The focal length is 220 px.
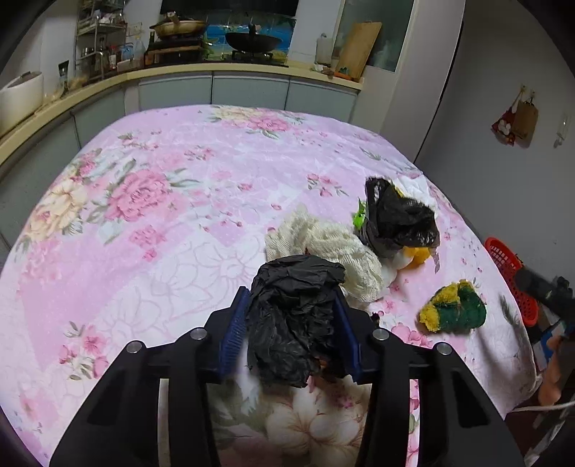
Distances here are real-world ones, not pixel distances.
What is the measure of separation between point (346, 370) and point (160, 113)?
47.2 centimetres

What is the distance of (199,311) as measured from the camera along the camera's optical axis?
0.13 m

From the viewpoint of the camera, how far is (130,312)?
11.3 cm

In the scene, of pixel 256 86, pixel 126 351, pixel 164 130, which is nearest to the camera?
pixel 126 351

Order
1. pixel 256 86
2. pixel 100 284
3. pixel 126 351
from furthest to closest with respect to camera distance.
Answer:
1. pixel 256 86
2. pixel 100 284
3. pixel 126 351

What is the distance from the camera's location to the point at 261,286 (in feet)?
0.36

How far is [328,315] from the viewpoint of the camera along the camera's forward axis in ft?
0.34

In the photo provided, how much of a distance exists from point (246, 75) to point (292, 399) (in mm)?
1093

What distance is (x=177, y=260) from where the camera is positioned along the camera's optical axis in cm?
14.9

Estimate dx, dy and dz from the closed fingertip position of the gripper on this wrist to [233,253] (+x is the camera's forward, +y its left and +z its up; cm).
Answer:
(3.3, 4.0, 2.4)

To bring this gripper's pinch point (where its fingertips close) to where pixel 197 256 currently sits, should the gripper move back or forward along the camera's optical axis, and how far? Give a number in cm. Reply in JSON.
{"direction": "forward", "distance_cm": 2.5}

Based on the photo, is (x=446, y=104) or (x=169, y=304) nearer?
(x=169, y=304)

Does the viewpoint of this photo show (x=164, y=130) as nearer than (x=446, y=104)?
Yes

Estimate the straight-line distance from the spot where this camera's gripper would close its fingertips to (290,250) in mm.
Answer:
29

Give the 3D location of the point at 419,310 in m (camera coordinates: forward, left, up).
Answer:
(0.155, -0.111, -0.060)

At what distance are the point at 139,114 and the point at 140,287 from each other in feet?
1.32

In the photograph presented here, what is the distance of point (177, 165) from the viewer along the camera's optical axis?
230 mm

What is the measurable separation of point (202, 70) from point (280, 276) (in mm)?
1039

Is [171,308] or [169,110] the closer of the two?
[171,308]

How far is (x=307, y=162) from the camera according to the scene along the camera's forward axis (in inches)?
11.24

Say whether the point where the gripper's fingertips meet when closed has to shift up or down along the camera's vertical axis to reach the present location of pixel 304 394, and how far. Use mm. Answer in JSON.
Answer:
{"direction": "down", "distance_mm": 53}

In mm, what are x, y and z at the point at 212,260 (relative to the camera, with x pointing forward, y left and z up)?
(156, 54, -16)

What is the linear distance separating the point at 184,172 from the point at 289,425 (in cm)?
24.9

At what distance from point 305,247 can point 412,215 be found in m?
0.07

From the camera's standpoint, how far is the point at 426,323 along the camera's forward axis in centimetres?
13.5

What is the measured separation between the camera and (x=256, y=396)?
0.10 m

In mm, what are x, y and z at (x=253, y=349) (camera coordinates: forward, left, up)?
(96, 16, -53)
